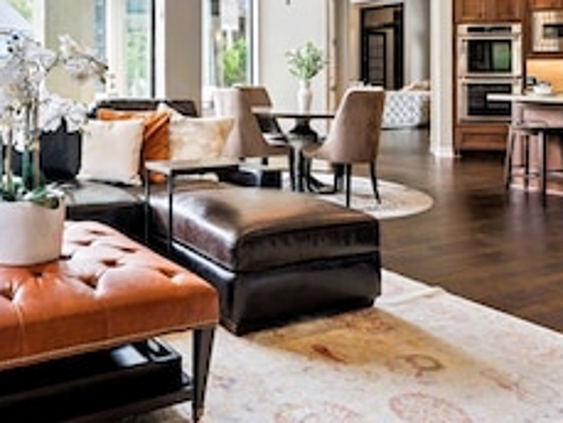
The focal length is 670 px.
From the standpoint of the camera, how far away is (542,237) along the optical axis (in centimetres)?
490

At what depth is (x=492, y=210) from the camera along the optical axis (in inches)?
226

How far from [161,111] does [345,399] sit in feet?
6.62

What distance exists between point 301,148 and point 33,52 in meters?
3.75

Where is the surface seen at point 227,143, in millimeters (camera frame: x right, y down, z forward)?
(-333, -406, 3941)

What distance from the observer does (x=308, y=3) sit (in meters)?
7.66

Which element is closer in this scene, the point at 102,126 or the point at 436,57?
the point at 102,126

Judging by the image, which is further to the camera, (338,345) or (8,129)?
(338,345)

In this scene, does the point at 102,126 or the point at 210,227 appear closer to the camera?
the point at 210,227

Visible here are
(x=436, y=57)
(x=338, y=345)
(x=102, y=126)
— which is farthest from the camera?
(x=436, y=57)

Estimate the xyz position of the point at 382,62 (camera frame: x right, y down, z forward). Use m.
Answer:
(2.05, -3.24, 14.67)

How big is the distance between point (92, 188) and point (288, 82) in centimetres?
481

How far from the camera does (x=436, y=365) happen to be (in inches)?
109

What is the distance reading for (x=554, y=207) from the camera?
19.5 feet

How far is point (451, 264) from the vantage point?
415 centimetres

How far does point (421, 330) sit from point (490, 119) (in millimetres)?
6432

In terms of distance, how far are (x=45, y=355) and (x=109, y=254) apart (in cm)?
53

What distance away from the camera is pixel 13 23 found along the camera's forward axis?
14.5 feet

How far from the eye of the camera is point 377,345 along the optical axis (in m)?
2.89

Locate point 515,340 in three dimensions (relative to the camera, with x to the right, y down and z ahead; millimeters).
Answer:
(881, 473, 3047)

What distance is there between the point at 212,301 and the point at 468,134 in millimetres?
7487

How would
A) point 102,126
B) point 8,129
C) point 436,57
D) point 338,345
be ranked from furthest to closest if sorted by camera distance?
point 436,57, point 102,126, point 338,345, point 8,129

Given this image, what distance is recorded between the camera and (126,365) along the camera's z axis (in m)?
2.11
